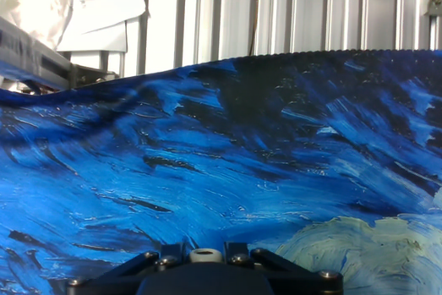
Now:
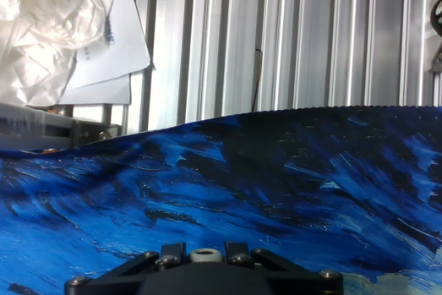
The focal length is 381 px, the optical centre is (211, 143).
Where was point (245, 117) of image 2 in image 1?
[241, 61]
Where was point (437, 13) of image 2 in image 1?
out of view
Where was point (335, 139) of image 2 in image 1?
[331, 84]
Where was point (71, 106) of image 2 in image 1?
[68, 54]
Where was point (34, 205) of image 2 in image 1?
[33, 151]
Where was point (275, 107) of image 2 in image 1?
[271, 51]
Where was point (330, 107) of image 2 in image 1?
[327, 51]
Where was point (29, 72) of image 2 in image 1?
[25, 19]
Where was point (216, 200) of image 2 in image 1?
[214, 147]
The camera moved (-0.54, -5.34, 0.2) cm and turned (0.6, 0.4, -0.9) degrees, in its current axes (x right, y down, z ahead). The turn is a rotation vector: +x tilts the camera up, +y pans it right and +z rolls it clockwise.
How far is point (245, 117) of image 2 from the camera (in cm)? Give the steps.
In image 1: (241, 61)
Lens distortion: small
Without the rotation = (241, 61) rotated by (-0.6, -0.4, 0.9) degrees = (240, 66)
Shift in y = 66 - 117 = -51 px
Pixels from centre = 66 - 143 = -77 px
Depth = (focal length × move down - pixels from centre × move ahead) / shift = (381 × (-5.34) - (-77) × 0.2) / (-51) = (-2034.54 - (-15.4)) / (-51) = -2019.14 / (-51) = 39.6 cm
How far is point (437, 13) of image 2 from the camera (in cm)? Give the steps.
In image 1: out of view, so can't triangulate
Estimated depth ≈ 38.3 cm
